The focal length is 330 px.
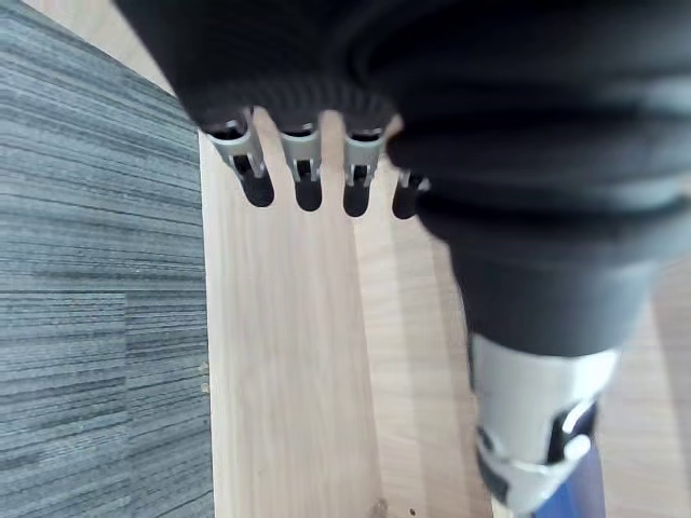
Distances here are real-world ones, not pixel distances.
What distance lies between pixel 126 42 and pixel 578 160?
0.57 meters

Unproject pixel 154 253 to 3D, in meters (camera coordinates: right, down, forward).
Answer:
(-0.303, -0.020, 0.500)

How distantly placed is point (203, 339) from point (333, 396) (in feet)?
0.88

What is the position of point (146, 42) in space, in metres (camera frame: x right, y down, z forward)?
(-0.040, -0.043, 0.063)

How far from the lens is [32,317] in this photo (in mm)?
379

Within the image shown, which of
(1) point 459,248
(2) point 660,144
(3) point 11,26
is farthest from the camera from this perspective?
(3) point 11,26

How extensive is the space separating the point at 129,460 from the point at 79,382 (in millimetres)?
123

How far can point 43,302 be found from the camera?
389 mm

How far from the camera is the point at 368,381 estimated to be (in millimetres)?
731

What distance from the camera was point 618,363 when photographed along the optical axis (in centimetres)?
46.5

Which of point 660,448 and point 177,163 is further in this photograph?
point 177,163

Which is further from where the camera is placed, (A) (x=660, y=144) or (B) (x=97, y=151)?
(B) (x=97, y=151)

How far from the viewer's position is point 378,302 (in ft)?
2.39

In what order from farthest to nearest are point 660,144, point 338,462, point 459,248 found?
point 338,462 → point 459,248 → point 660,144

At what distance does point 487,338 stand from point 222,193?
0.55 m

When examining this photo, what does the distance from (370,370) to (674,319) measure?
0.52 meters

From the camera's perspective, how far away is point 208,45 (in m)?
0.06

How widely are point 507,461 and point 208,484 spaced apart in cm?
57.0

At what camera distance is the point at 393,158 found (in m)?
0.07

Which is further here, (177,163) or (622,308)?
(177,163)

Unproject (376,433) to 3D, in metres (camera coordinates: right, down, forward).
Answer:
(0.052, 0.368, 0.715)

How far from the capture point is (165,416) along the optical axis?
1.553 feet

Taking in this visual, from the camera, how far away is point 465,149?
5.1 cm
